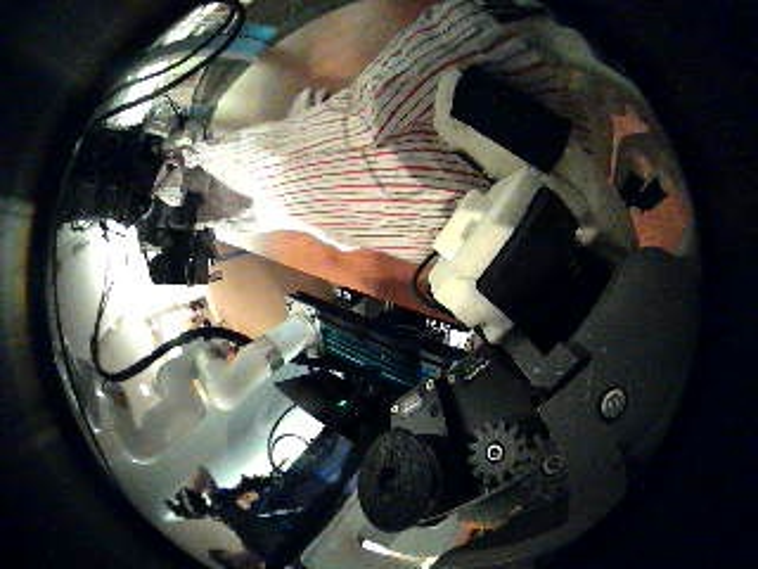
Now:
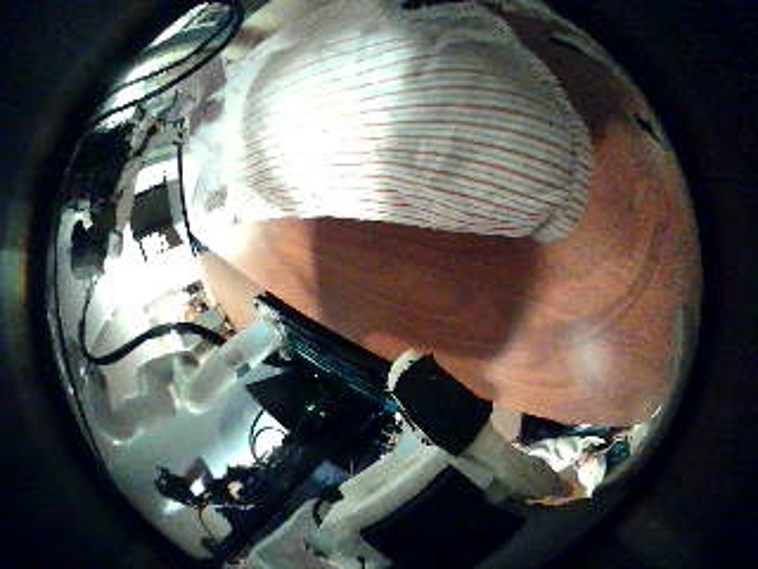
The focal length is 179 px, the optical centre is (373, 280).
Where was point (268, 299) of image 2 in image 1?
[303, 297]
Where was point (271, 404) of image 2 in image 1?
[304, 399]
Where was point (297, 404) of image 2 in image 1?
[329, 398]
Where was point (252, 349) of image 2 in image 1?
[286, 344]
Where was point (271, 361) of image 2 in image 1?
[299, 360]
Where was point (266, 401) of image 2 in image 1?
[298, 397]
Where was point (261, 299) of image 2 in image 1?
[296, 298]
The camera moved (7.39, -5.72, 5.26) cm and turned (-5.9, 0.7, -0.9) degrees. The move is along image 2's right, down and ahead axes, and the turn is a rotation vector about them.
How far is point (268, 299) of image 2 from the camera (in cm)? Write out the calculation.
In image 1: (303, 297)
Lens distortion: too large to triangulate
Estimated depth ≈ 44.7 cm
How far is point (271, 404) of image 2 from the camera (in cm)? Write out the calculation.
In image 1: (304, 399)
Lens distortion: too large to triangulate
Estimated depth ≈ 36.8 cm
